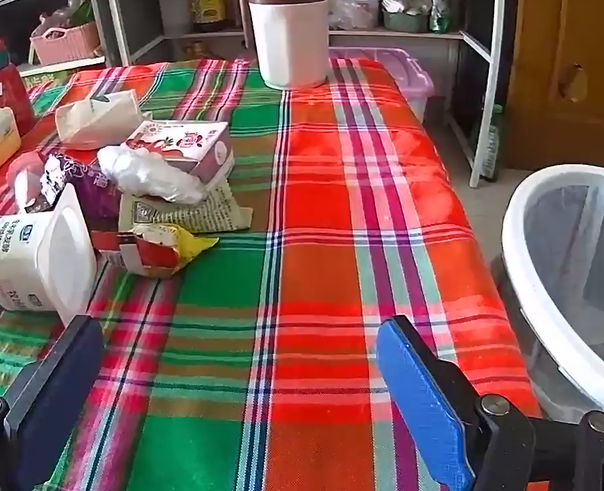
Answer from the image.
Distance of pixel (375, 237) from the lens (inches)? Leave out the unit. 9.4
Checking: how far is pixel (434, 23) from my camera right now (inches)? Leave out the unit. 42.8
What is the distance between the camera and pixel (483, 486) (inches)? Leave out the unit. 2.2
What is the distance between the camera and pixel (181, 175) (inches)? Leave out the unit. 9.0
